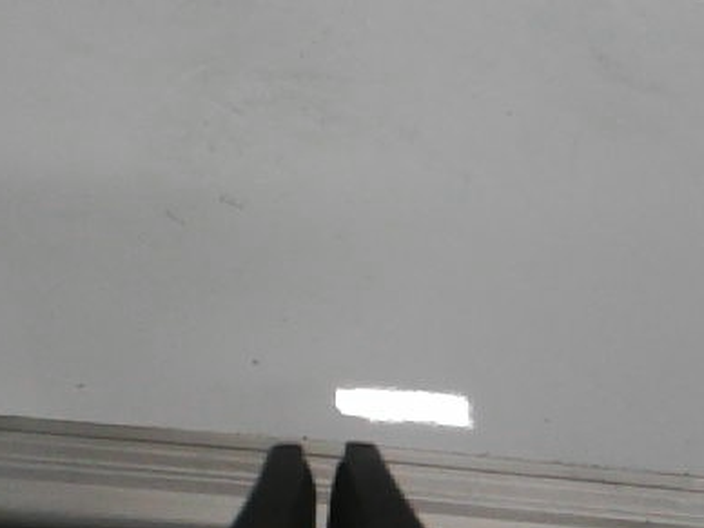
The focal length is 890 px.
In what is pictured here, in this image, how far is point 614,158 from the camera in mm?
190

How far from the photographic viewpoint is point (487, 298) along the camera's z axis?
0.613 feet

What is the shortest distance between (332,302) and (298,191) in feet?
0.079

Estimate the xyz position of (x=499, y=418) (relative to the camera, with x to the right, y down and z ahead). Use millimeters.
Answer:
(30, 32, 185)

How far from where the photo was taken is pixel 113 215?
183 mm

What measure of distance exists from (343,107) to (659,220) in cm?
7.0

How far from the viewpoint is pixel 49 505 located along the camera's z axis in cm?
17.4

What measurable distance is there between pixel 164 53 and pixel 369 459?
112 millimetres

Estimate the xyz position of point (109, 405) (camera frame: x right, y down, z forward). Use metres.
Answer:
(-0.049, 0.029, 0.180)

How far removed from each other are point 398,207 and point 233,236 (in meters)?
0.035

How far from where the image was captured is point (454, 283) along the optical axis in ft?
0.613

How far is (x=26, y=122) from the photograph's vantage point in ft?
0.601

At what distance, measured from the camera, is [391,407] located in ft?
0.605

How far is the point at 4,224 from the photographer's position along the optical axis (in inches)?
7.12

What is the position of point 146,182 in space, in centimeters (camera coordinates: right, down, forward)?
(-4.3, -1.7, 18.4)

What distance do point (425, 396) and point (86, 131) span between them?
0.292 feet

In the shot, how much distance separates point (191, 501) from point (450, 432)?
5.4 centimetres

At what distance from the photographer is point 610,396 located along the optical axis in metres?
0.187
